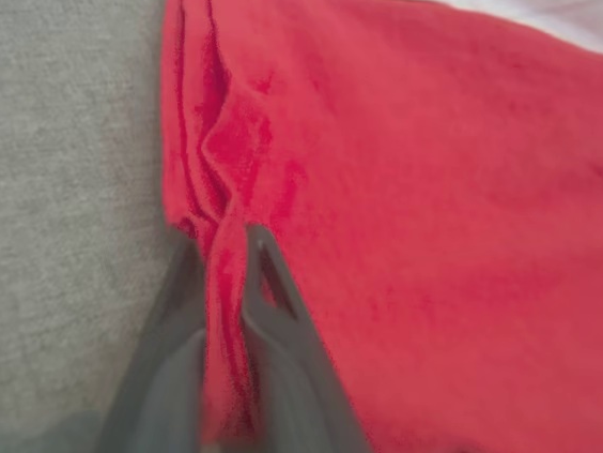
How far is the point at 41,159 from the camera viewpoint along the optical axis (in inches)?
3.91

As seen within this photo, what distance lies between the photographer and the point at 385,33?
149 millimetres

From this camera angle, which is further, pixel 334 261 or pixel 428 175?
pixel 428 175

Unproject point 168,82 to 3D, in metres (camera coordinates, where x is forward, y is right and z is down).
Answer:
(0.117, -0.030, -0.033)

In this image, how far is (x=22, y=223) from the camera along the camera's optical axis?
0.300 ft

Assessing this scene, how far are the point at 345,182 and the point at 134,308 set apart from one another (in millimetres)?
54

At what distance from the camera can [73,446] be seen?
0.078m

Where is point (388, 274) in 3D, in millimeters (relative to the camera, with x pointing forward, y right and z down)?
(110, 17, 10)

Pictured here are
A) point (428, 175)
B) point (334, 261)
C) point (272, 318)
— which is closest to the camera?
point (272, 318)

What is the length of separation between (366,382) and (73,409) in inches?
1.95

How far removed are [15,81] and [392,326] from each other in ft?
0.308

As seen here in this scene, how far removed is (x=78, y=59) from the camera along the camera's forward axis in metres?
0.116

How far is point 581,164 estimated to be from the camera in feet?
0.479

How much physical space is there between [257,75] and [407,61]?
0.048 metres

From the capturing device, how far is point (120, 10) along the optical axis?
0.427 feet

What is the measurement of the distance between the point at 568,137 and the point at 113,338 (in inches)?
5.09

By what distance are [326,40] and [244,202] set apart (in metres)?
0.058

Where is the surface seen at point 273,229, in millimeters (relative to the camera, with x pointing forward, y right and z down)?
(105, -6, 1)

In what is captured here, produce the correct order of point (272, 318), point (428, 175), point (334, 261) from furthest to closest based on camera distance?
point (428, 175)
point (334, 261)
point (272, 318)

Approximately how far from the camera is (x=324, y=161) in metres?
0.119

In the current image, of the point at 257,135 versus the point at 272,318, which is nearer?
the point at 272,318

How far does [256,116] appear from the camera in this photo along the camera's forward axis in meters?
0.114

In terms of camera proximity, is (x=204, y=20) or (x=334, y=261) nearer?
(x=334, y=261)
